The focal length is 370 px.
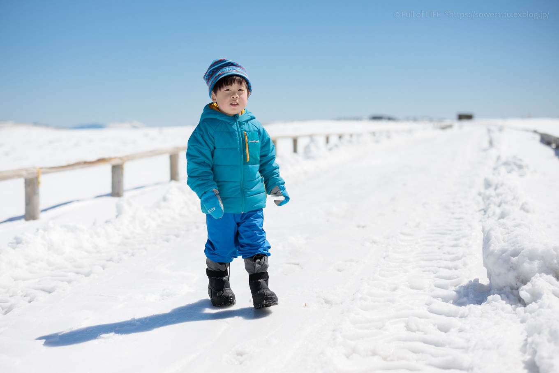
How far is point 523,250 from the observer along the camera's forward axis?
8.25 ft

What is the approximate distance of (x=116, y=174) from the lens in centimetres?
710

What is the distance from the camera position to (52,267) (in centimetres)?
358

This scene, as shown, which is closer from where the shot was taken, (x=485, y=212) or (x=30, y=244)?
(x=30, y=244)

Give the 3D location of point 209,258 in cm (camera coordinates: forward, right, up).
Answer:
(272, -51, -53)

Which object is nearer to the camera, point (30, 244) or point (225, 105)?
point (225, 105)

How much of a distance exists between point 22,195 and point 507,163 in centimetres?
1155

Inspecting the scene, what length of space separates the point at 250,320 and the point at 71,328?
120 centimetres

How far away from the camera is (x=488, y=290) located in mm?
2662

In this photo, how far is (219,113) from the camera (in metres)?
2.67

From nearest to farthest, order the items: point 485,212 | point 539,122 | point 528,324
point 528,324
point 485,212
point 539,122

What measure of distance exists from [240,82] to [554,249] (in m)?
2.39

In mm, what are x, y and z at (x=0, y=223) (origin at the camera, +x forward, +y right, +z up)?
(5668, -4255, -558)

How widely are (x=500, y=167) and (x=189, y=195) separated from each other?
7228 mm

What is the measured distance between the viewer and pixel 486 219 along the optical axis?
4.69 m

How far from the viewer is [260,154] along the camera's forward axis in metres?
2.90

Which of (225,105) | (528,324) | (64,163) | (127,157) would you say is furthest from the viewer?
(64,163)

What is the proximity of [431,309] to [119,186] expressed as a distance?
621 cm

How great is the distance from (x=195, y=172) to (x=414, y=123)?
267ft

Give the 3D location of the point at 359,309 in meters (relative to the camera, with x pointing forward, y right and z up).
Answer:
(2.59, 0.56, -0.86)

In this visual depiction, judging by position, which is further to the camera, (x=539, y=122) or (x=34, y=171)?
(x=539, y=122)

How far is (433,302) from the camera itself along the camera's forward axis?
8.59 feet

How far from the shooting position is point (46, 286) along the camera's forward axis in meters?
3.17
